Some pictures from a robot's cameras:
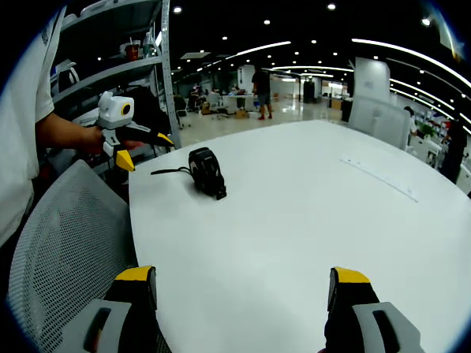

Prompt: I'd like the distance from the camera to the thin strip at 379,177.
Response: 337 millimetres

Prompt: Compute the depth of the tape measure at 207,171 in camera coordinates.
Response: 333 millimetres

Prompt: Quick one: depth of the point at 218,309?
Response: 141 millimetres

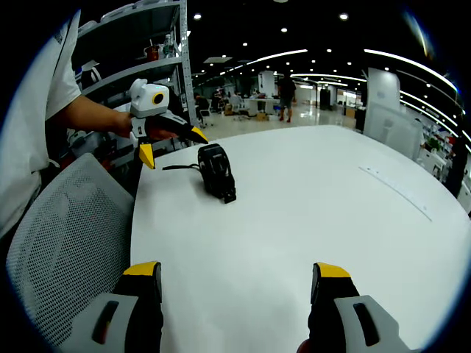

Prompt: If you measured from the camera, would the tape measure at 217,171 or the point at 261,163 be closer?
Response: The tape measure at 217,171

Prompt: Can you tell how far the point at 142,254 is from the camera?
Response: 188 millimetres

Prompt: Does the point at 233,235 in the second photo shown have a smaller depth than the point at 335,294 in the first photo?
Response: No

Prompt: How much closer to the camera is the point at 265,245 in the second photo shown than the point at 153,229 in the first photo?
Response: 72 millimetres

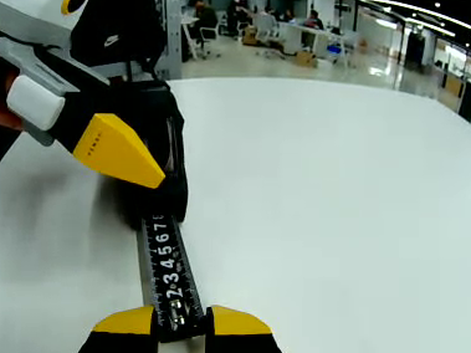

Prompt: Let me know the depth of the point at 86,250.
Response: 162 millimetres

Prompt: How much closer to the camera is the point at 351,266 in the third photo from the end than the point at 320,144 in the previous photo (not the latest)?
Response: 351 millimetres

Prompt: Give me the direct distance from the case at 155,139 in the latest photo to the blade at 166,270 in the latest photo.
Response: 90 millimetres

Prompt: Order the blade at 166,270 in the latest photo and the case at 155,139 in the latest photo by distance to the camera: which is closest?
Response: The blade

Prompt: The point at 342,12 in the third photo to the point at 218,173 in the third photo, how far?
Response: 6053 millimetres

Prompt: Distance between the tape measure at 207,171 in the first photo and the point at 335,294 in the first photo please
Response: 302 millimetres

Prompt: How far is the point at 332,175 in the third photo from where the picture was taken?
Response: 270 millimetres

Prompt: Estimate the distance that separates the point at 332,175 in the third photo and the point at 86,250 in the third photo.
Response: 243 millimetres

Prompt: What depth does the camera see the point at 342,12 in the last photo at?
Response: 4569 millimetres

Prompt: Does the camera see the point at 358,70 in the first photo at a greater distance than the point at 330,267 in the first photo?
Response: Yes

